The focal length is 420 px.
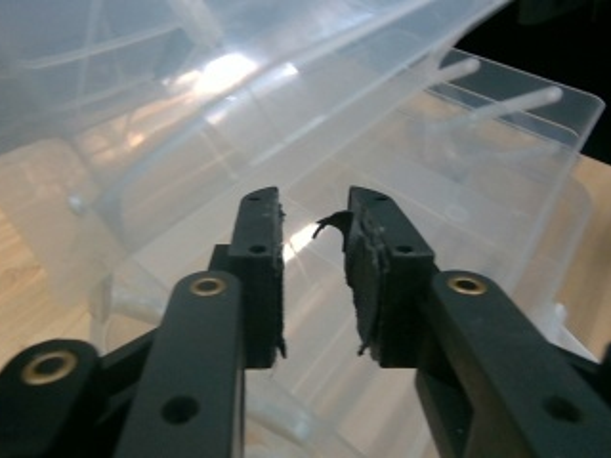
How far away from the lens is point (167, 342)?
0.061 meters

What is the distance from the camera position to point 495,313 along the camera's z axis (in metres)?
0.071

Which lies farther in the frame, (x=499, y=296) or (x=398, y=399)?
(x=398, y=399)

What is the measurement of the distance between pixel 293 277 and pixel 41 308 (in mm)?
206

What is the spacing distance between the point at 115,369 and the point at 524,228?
448 mm

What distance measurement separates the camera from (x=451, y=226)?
0.428 metres

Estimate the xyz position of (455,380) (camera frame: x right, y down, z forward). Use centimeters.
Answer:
(2.7, 2.8, 7.7)

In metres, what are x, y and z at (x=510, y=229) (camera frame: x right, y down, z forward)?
(0.208, 0.001, 0.432)

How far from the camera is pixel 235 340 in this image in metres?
0.063

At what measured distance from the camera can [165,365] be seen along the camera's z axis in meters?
0.057

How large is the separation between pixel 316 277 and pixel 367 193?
25.5 cm

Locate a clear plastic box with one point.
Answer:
(491, 191)

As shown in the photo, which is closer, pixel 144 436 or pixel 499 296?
pixel 144 436

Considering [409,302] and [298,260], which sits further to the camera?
[298,260]

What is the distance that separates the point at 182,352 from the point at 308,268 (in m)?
0.314

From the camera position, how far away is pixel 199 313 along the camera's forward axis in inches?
2.68

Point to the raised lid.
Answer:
(117,86)

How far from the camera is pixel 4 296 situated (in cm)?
32.2

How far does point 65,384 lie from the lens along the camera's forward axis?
54 millimetres
